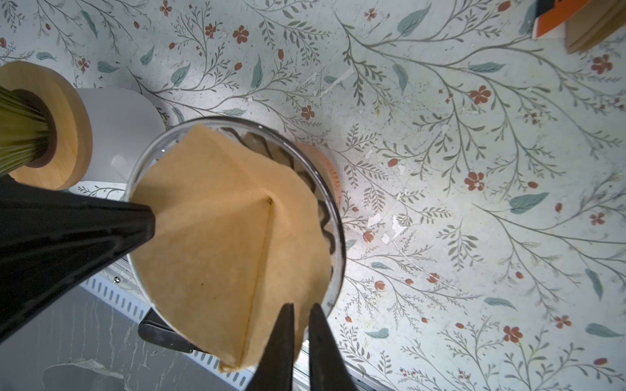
Give me the depth of the spot at pixel 518,355. In millimeters, please.
Answer:
approx. 238 millimeters
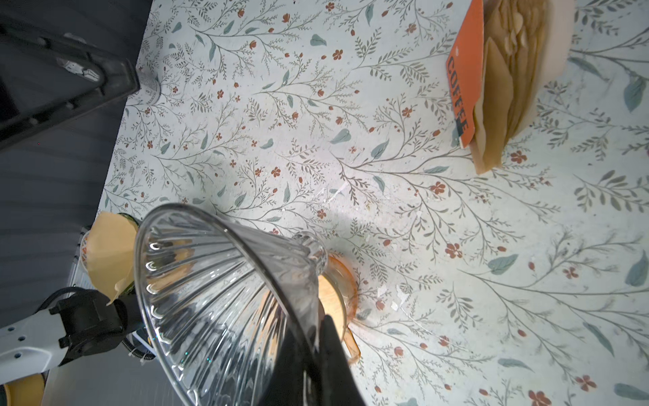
Give me the depth of the spot at pixel 411,55. In millimeters, please.
Answer:
approx. 320 millimeters
